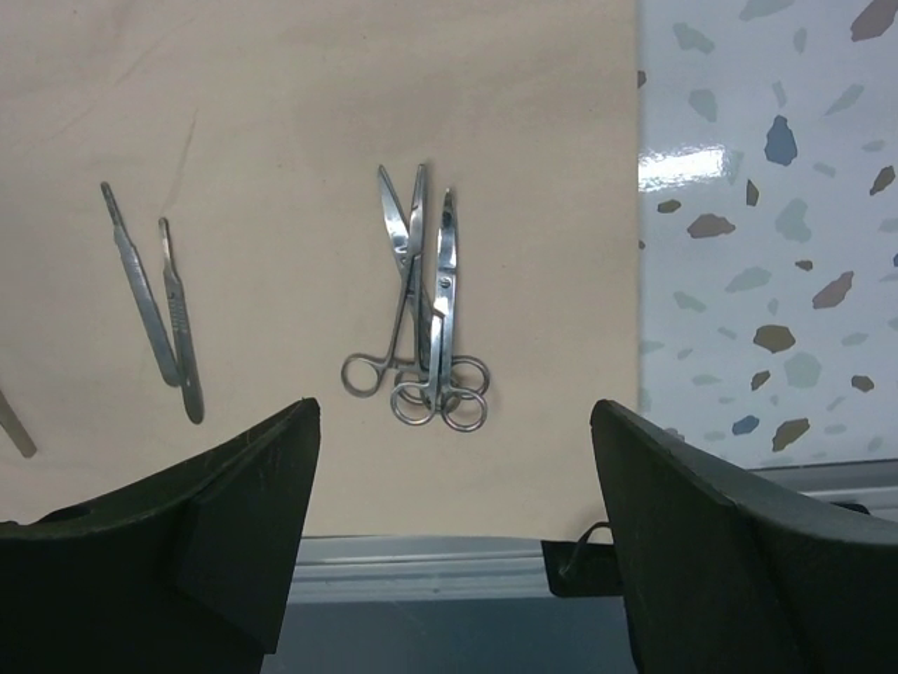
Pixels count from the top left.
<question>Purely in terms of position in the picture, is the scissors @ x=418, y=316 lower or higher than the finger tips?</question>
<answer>The scissors @ x=418, y=316 is higher in the picture.</answer>
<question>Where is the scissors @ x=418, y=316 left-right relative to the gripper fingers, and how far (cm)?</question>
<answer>To be in line with the scissors @ x=418, y=316, the fingertips should slide 2.1 cm left.</answer>
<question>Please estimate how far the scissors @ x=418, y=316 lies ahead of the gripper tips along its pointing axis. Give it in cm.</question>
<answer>Looking down the gripper's axis, the fingertips are behind the scissors @ x=418, y=316 by 11.8 cm.</answer>
